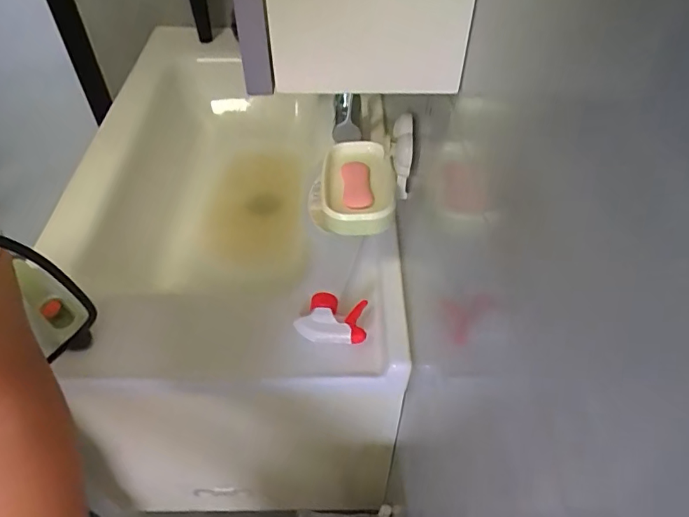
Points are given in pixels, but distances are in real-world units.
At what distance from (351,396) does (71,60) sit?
115.5cm

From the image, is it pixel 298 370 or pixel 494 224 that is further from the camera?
pixel 298 370

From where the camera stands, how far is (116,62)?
1.240m

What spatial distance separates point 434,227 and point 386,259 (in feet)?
0.299

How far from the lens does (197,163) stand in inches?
47.26

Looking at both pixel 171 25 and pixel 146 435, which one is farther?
pixel 171 25

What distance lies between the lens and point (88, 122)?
52.93 inches

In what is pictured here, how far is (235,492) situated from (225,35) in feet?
3.078

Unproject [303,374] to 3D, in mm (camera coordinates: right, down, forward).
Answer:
(-47, 132, 573)

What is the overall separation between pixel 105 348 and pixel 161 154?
75.9 cm

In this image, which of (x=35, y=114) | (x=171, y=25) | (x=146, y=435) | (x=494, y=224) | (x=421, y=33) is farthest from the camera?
(x=35, y=114)

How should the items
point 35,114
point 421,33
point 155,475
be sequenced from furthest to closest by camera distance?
point 35,114
point 155,475
point 421,33

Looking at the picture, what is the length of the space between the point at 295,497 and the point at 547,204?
0.667 m

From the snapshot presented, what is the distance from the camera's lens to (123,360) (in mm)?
584

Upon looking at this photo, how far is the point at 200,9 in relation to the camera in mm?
1091

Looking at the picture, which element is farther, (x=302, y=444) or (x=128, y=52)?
(x=128, y=52)

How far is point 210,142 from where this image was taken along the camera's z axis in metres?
1.177

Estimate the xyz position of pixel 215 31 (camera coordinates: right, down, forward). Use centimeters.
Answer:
(-29.1, -51.2, 113.2)

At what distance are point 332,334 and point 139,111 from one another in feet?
3.083

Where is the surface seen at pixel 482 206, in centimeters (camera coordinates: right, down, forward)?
(14.3, -5.4, 51.9)

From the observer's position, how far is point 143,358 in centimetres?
59.0

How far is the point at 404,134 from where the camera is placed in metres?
0.533

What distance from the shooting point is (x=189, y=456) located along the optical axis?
31.42 inches
